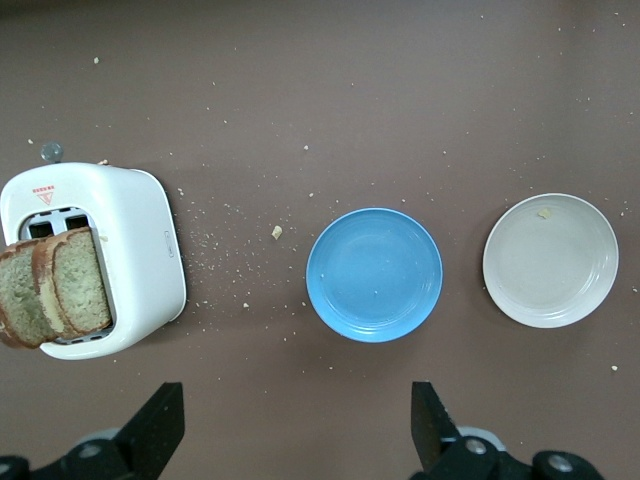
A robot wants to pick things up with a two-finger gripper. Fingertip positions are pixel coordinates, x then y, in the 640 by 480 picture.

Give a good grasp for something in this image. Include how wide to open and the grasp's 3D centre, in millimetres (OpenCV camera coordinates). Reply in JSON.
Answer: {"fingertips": [[474, 236], [518, 243]], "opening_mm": 67, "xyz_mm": [258, -7, 575]}

